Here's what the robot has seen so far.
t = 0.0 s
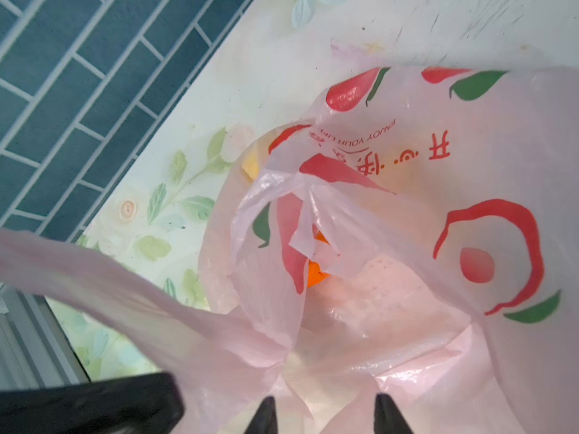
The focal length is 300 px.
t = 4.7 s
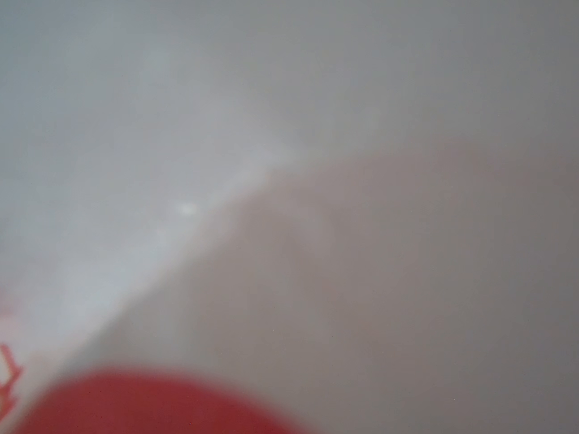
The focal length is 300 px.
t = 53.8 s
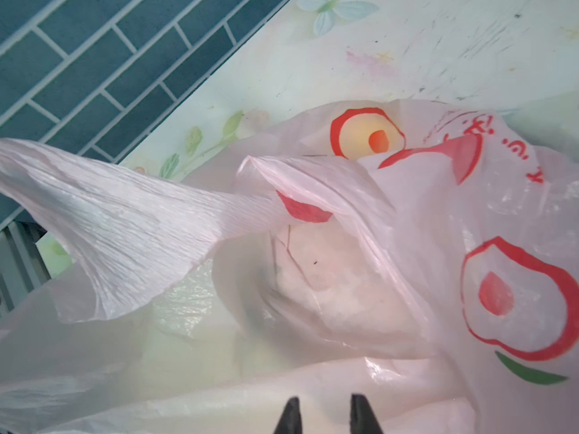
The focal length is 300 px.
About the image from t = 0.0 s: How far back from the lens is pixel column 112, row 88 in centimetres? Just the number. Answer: 41.2
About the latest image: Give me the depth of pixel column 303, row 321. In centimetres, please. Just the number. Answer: 27.6
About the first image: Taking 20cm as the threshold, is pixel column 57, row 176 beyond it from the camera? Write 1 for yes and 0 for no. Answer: 1
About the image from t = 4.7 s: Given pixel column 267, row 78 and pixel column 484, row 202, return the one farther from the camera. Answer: pixel column 267, row 78
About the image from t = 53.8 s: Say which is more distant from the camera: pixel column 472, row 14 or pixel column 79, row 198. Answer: pixel column 472, row 14
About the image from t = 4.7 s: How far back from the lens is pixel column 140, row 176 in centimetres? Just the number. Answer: 19.8
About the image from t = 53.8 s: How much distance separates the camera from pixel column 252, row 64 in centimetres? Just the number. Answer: 43.6
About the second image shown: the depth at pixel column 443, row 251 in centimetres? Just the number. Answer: 10.4
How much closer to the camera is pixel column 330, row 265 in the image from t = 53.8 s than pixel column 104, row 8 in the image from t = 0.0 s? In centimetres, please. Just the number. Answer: 7.7
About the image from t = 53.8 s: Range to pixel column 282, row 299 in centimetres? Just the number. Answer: 29.0
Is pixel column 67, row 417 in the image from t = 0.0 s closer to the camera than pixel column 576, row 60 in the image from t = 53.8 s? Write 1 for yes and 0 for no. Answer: 1
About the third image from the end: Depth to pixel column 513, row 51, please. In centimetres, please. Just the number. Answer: 26.7
